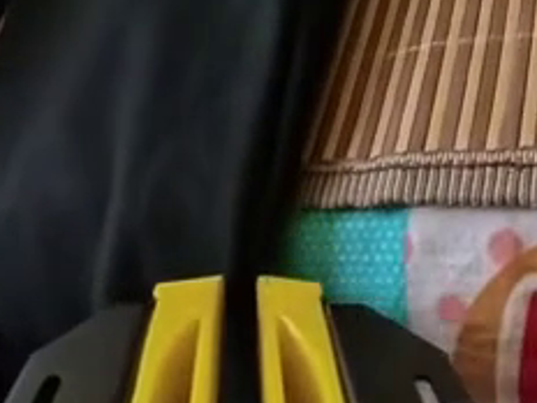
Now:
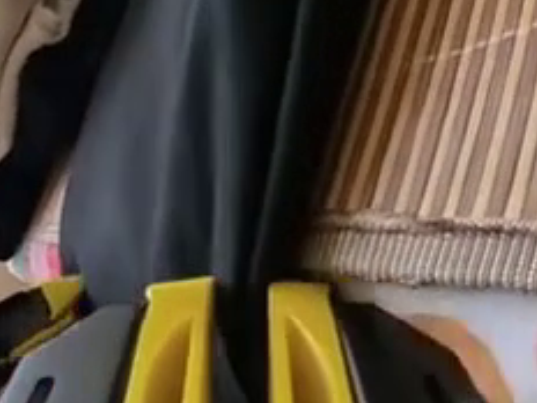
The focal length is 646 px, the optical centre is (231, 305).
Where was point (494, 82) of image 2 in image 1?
out of view
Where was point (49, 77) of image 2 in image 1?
out of view
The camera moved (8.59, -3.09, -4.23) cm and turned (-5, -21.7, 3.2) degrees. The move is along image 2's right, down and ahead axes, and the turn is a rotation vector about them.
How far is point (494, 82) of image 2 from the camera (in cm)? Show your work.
Match in image 1: out of view, so can't triangulate
Estimated depth ~ 13.1 cm
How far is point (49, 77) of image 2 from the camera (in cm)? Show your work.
Match in image 1: out of view, so can't triangulate
Estimated depth ~ 60.6 cm
